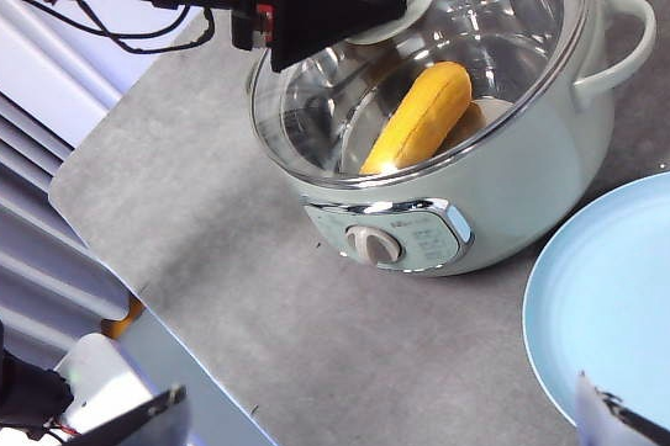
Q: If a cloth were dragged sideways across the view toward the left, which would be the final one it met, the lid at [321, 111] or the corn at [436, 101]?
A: The lid.
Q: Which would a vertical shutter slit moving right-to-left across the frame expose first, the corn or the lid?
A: The corn.
